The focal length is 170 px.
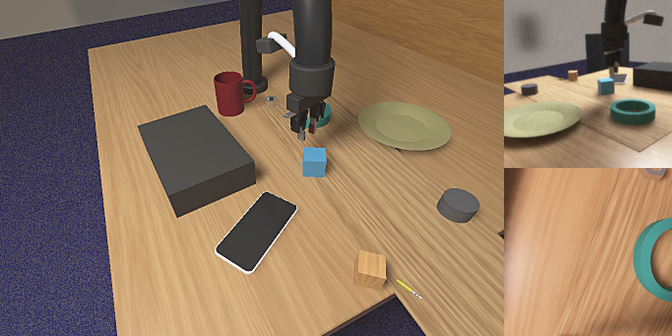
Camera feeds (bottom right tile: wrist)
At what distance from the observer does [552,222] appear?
0.641 feet

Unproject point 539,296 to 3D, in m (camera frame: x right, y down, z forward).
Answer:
(-0.059, 0.053, 0.198)

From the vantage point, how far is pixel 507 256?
0.193 meters

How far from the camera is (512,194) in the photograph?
190 mm

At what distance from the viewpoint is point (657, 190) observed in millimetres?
201

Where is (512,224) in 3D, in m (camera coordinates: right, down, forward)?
(-0.089, -0.036, 0.192)

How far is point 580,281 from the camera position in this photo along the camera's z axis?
7.82 inches

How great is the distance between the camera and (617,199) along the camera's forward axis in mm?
198

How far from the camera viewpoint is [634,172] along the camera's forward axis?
198 mm

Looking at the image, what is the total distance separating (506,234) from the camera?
19.2 centimetres

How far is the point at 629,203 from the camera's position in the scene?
199 mm
